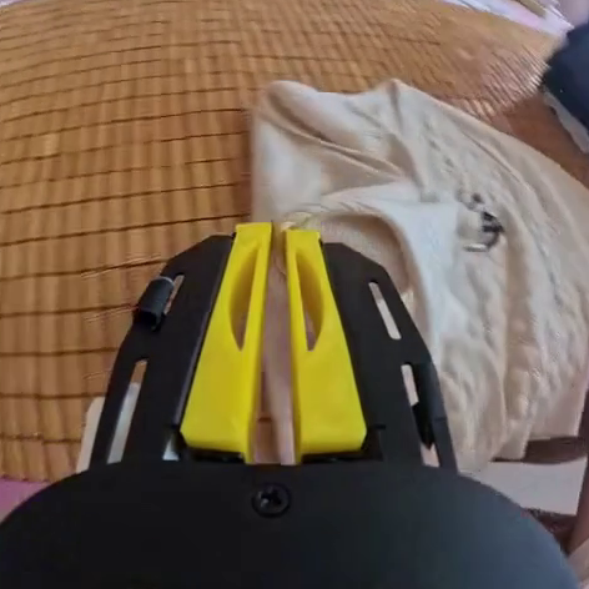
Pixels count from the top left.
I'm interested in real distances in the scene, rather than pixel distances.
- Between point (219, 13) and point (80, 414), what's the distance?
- approx 787 mm
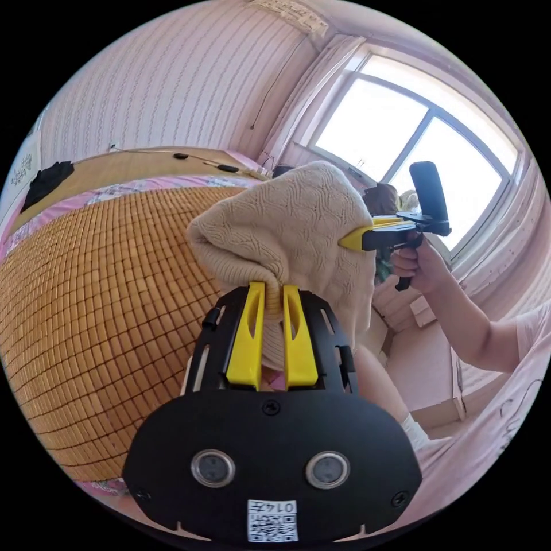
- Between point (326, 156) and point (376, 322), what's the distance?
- approx 2449 mm
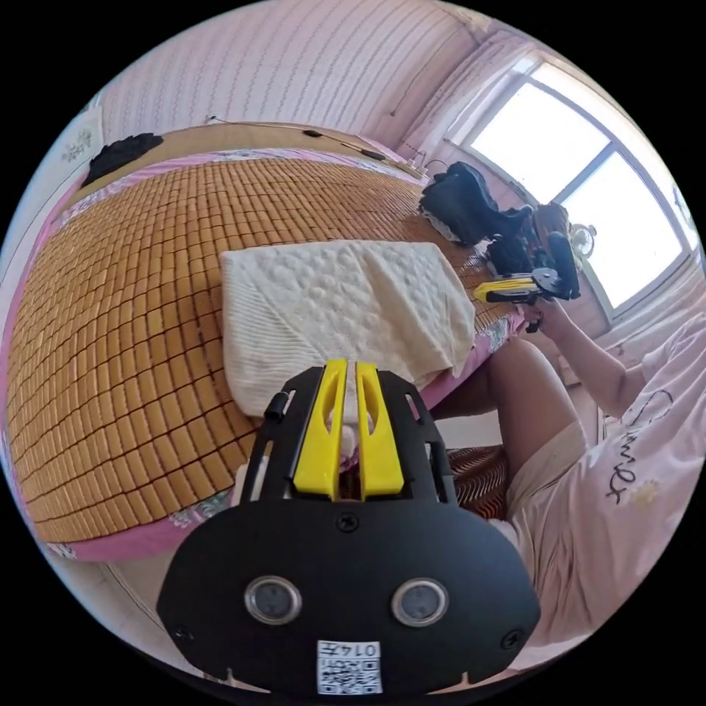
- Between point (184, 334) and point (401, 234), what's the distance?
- approx 686 mm
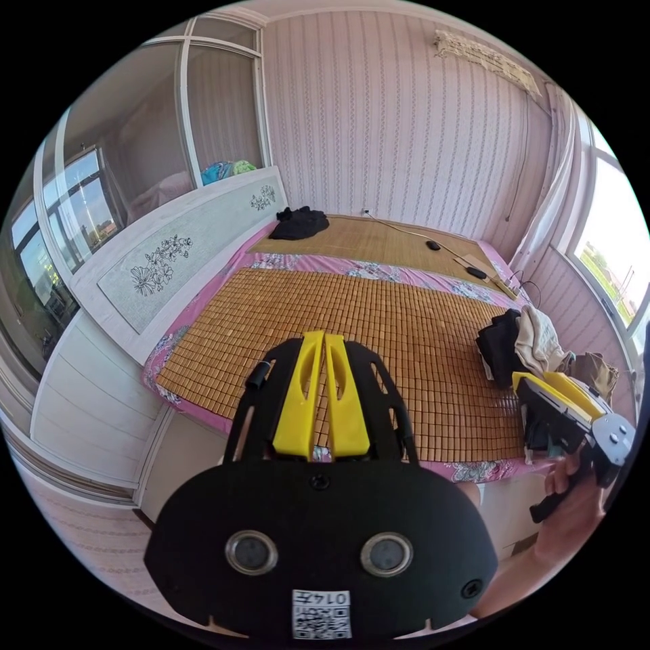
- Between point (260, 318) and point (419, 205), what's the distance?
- approx 2221 mm
